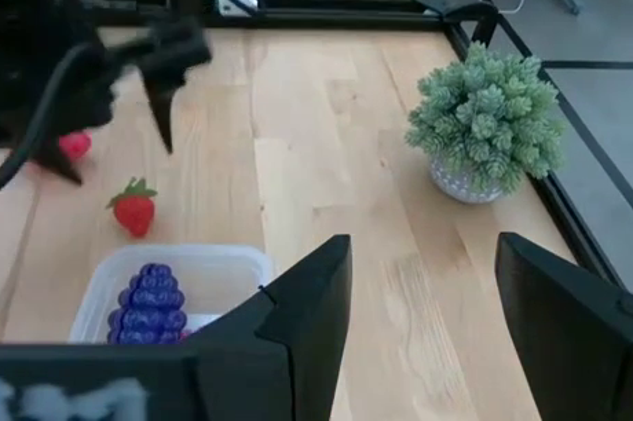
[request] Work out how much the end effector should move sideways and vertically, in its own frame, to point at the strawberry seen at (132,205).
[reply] Move the gripper 8.5 in to the left and 3.8 in down.
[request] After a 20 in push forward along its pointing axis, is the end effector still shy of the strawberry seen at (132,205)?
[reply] No.
